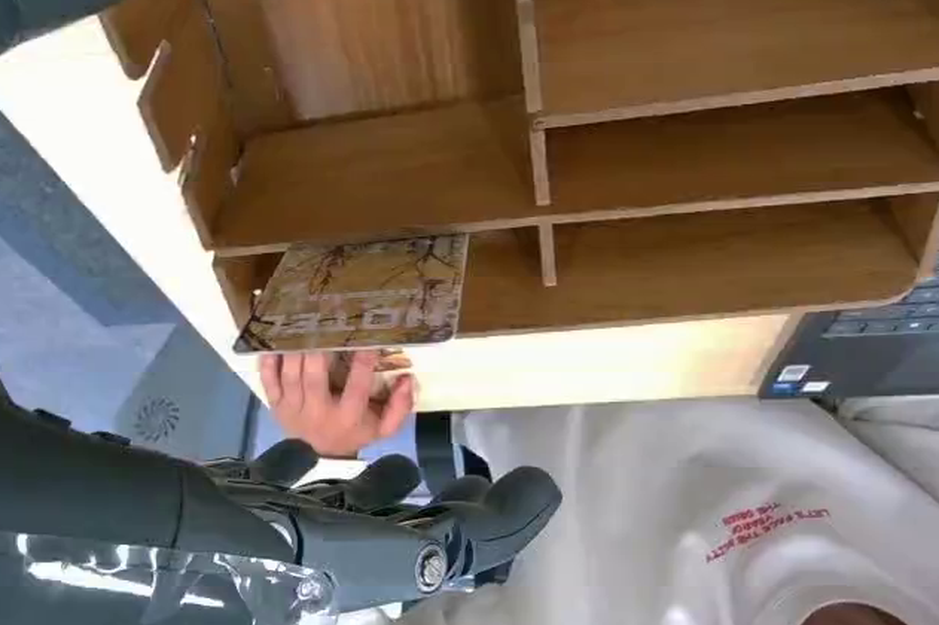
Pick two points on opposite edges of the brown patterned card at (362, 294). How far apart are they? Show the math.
Physical span ≈ 5.5 cm
Endpoints: (257, 302), (462, 288)
Apparent span = √((462 − 257)² + (302 − 288)²) = 205 px
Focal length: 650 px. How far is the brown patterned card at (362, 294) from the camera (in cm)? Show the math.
Depth = focal length × physical span / apparent span = 650 × 5.5 / 205 = 17.4 cm
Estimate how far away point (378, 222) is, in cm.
19.0
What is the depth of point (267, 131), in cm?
22.5
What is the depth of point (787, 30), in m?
0.161
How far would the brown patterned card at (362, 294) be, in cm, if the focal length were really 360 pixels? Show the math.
Depth = focal length × physical span / apparent span = 360 × 5.5 / 205 = 9.7 cm
